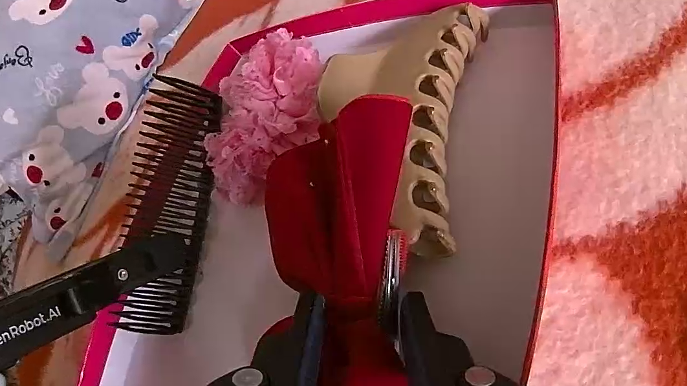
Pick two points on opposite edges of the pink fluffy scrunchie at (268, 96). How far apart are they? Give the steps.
Actual size ≈ 7.8 cm
Opposite edges: (213, 171), (318, 55)
Size in pixels = √((318 - 213)² + (171 - 55)²) = 156 px
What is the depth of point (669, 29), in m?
0.128
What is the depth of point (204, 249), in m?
0.202
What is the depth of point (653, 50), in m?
0.131
